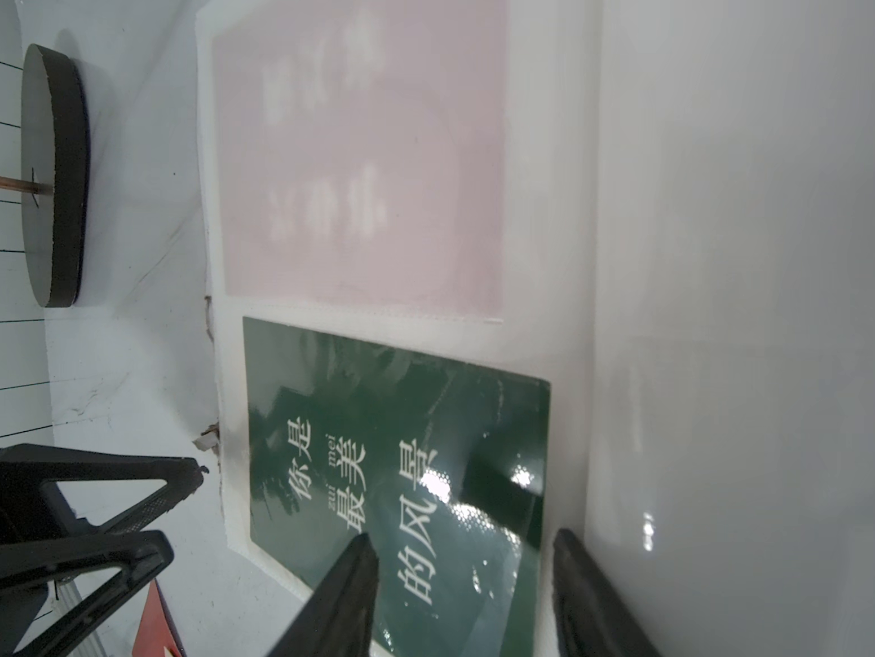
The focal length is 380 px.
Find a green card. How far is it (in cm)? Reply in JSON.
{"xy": [398, 443], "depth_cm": 11.7}
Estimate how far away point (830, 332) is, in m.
0.064
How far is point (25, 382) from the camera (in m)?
0.497
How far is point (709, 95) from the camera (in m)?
0.071
